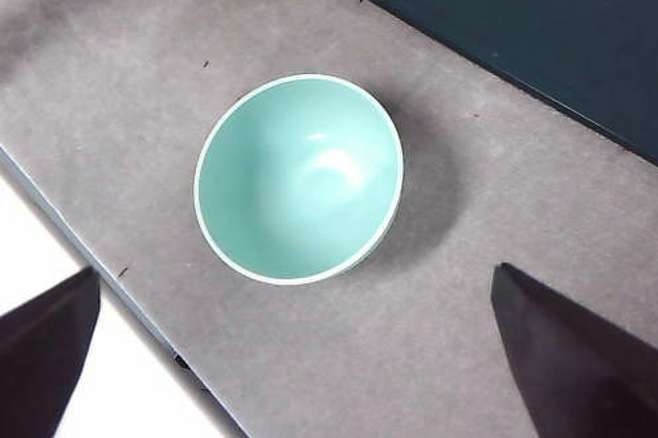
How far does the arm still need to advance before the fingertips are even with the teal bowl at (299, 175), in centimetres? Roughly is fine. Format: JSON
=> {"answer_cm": 24}
